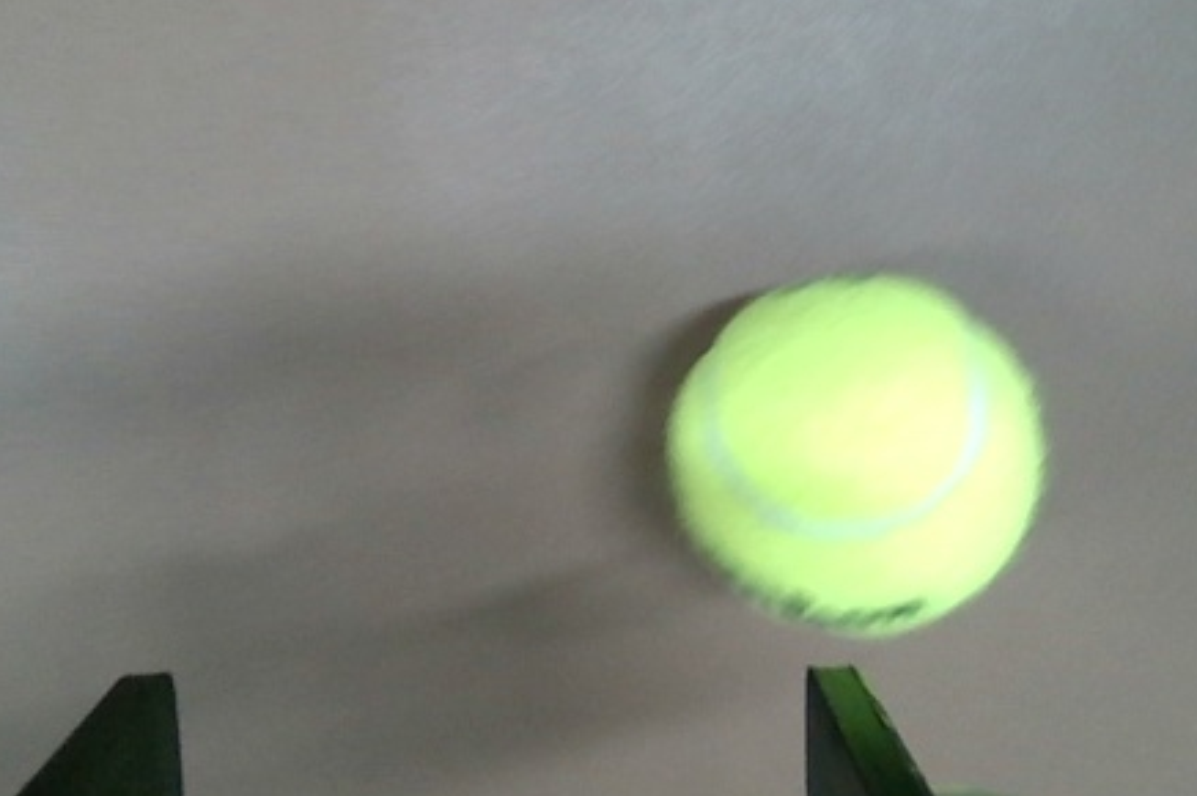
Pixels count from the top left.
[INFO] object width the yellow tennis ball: 0.06m
